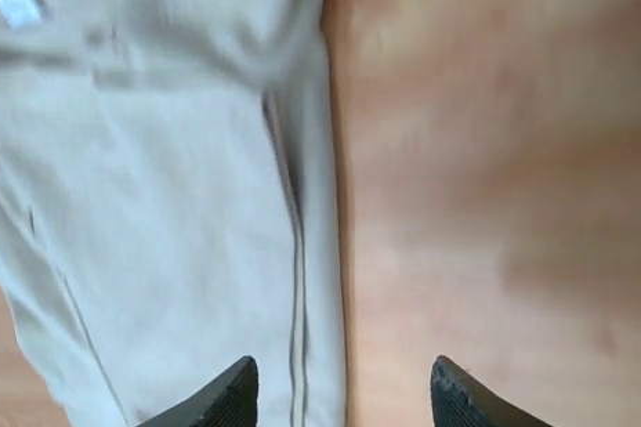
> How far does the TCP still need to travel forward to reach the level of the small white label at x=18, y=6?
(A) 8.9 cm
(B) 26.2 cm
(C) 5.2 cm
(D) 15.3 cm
D
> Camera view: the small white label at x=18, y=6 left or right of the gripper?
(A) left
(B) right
A
